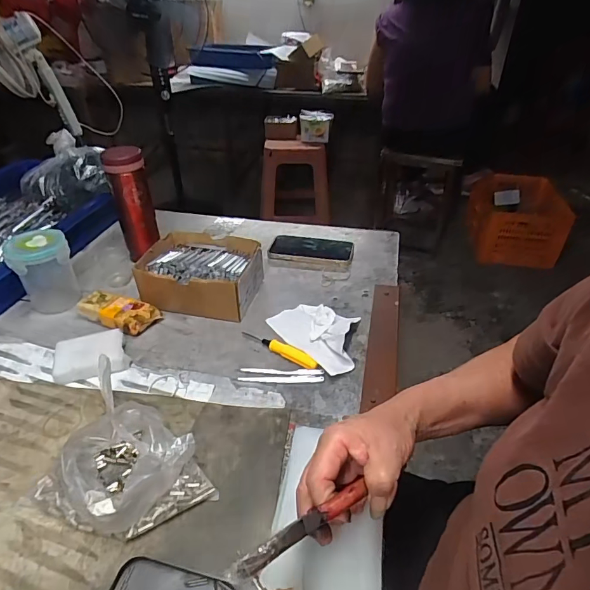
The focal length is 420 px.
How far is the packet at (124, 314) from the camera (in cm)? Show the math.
Opposite edges: (80, 300), (154, 323)
Actual size across the view ≈ 11.2 cm
Size in pixels = √((154 − 80)² + (323 − 300)²) = 77 px
Distance = focal length × actual size / size in pixels = 420 × 11.2 / 77 = 61.1 cm
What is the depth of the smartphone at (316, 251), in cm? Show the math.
Opposite edges: (269, 247), (352, 254)
Actual size across the view ≈ 15.1 cm
Size in pixels = √((352 − 269)² + (254 − 247)²) = 83 px
Distance = focal length × actual size / size in pixels = 420 × 15.1 / 83 = 76.4 cm
